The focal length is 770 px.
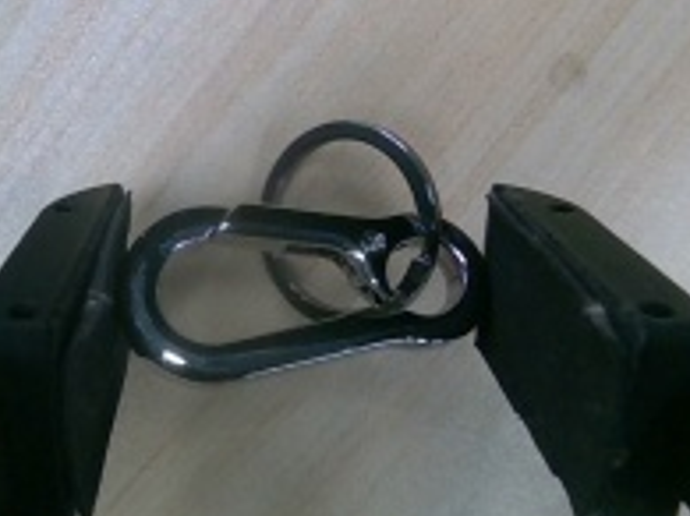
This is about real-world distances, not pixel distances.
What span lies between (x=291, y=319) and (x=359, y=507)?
3.3 centimetres

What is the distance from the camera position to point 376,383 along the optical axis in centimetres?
12.9

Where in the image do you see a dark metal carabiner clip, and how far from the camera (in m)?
(288,302), 0.124 m

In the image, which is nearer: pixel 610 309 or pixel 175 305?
pixel 610 309

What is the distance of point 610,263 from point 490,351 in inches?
0.94

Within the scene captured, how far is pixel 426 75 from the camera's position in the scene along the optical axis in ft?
0.41

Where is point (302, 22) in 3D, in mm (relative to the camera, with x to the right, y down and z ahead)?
(-7, -37, 120)

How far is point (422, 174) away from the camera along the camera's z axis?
9.9 cm

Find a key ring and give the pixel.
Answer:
(359, 203)

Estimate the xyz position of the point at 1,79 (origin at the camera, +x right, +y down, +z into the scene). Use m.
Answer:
(-0.053, -0.027, 0.110)

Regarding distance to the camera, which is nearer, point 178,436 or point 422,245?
point 422,245

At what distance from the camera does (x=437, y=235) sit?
0.10 m

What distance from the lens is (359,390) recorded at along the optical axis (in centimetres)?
12.9

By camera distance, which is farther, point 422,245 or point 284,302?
point 284,302

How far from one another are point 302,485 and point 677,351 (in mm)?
71

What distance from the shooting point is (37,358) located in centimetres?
6.7

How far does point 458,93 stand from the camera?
127 millimetres

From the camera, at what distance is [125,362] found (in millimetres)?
115
